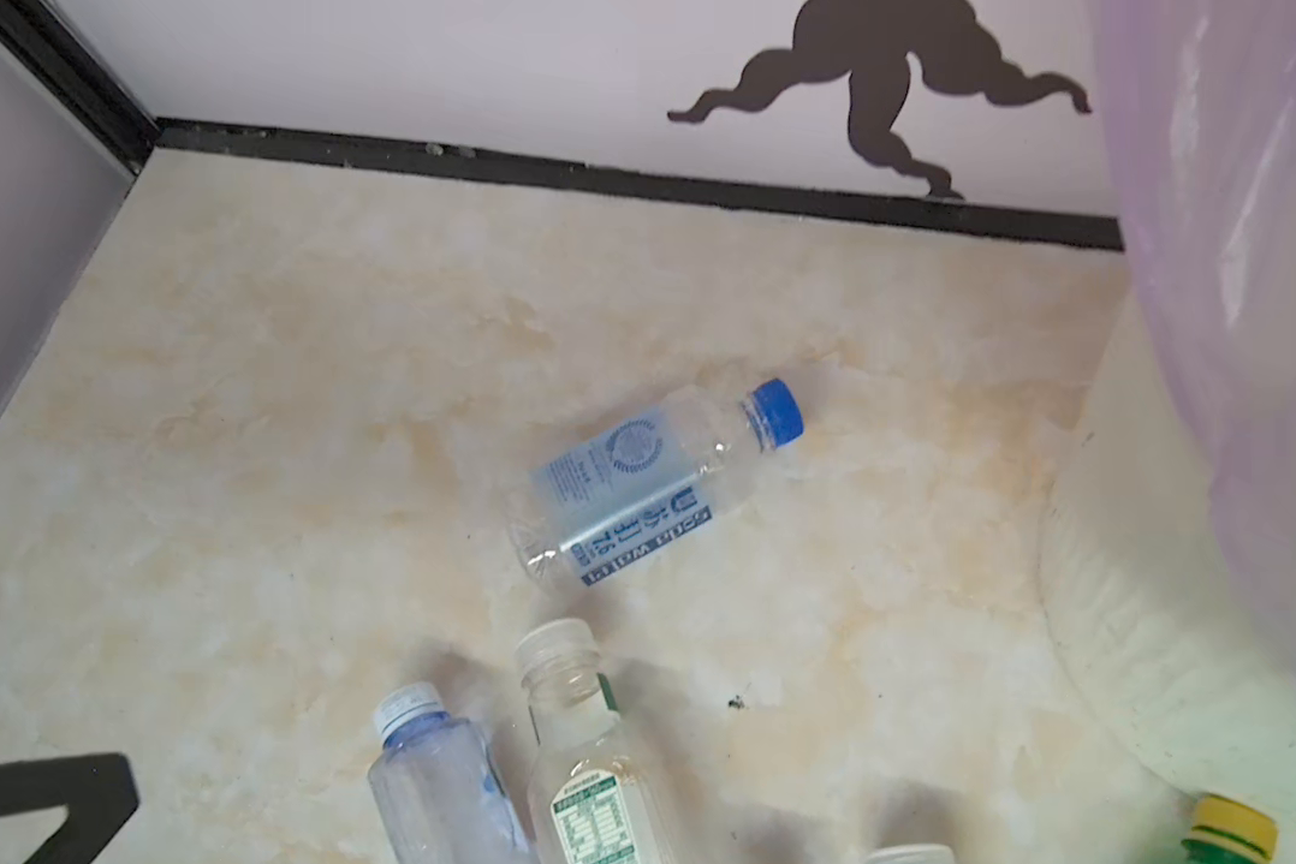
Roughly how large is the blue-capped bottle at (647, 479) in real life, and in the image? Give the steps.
Real size: about 16.1 cm
Edges: (516, 551), (794, 401)
Apparent size = sqrt((794 - 516)^2 + (551 - 401)^2) = 316 px
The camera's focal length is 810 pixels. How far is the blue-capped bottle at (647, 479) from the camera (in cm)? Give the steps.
Depth = focal length * real size / apparent size = 810 * 16.1 / 316 = 41.3 cm
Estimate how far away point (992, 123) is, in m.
0.482
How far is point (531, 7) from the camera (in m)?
0.491
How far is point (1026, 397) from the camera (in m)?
0.452
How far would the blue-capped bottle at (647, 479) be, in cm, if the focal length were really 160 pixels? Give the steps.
Depth = focal length * real size / apparent size = 160 * 16.1 / 316 = 8.2 cm
